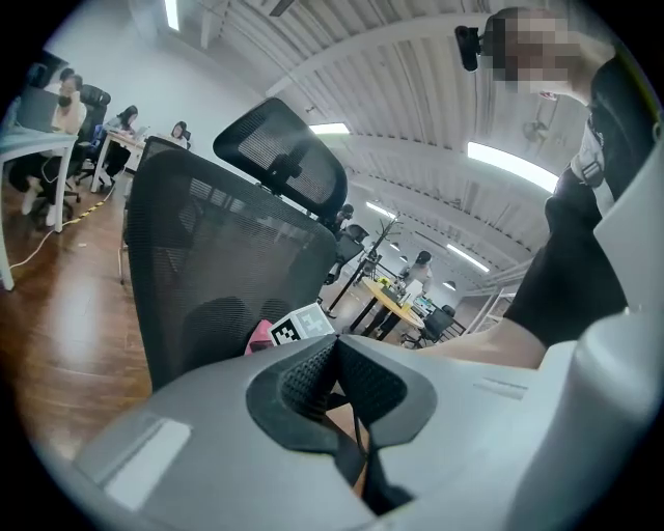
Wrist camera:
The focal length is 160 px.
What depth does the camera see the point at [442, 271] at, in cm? 424.1 centimetres
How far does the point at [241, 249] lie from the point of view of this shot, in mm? 293 millimetres
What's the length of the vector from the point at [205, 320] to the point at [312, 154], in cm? 44.3 centimetres
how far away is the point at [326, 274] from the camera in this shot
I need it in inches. 20.6 inches
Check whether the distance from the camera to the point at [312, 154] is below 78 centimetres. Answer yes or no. yes
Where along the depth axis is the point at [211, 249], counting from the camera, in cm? 24.1 centimetres
